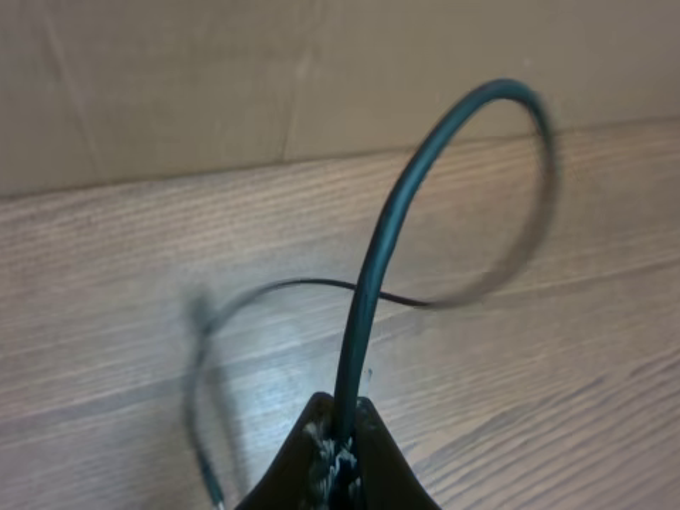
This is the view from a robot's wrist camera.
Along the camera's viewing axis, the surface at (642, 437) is 40 cm out.
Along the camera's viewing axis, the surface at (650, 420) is 41 cm out.
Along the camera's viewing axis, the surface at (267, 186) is 40 cm out.
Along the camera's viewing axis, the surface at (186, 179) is 39 cm out.
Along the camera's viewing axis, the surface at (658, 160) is 53 cm out.
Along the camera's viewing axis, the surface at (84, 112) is 30 cm out.
